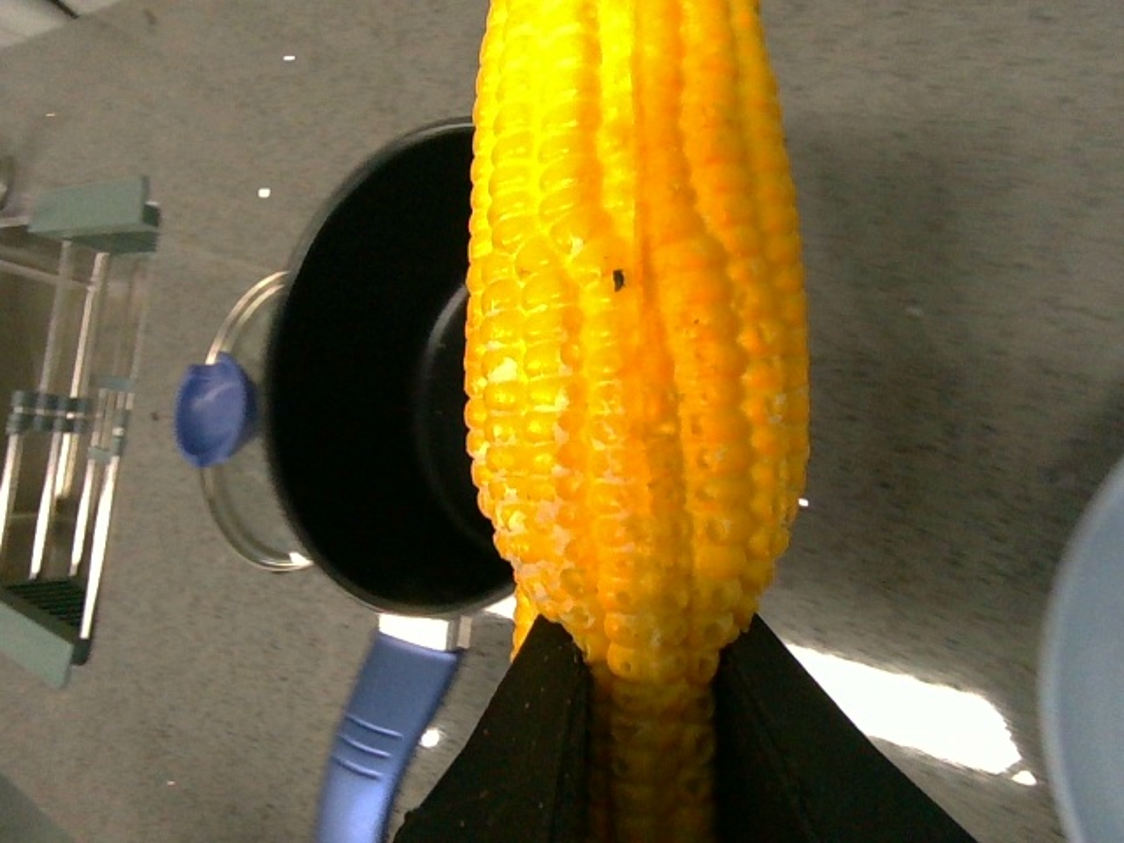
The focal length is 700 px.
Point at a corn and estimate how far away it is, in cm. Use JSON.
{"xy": [638, 332], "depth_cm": 7.8}
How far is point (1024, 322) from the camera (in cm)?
21.6
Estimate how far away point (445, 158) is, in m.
0.244
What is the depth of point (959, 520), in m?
0.220
